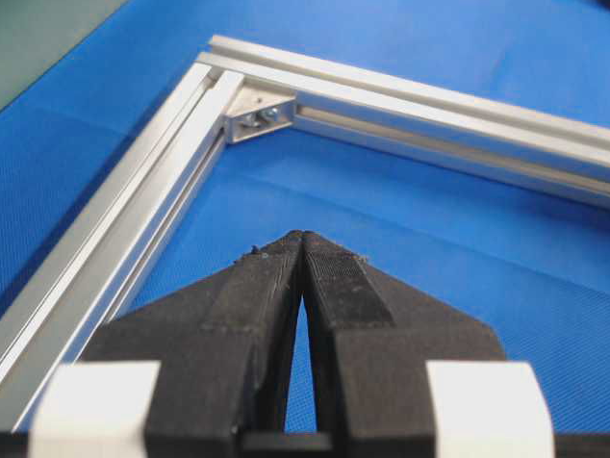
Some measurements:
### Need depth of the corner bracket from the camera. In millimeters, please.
Its depth is about 324 mm.

